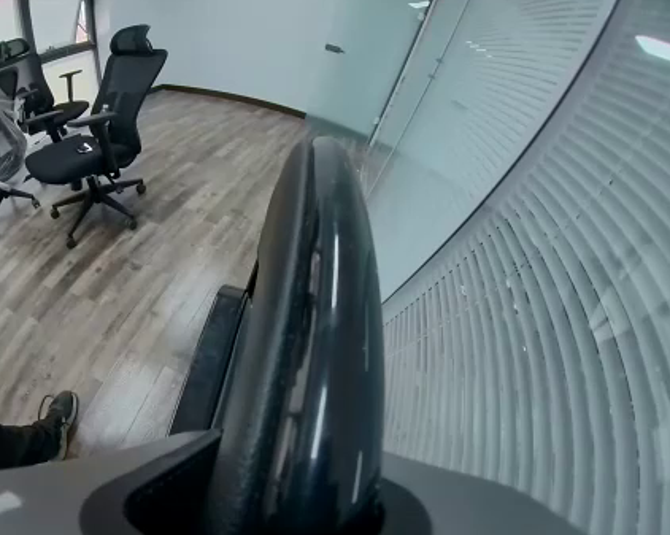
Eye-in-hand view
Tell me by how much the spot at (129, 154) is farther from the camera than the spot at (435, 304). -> Depth difference is 48.4cm.
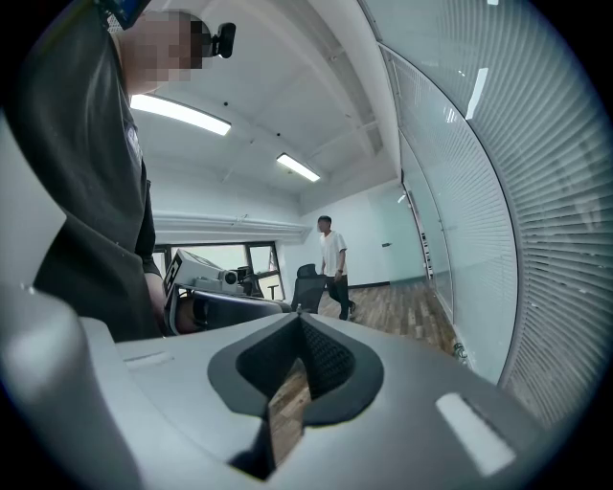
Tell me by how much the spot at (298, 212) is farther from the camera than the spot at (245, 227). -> Depth difference is 184.9cm.
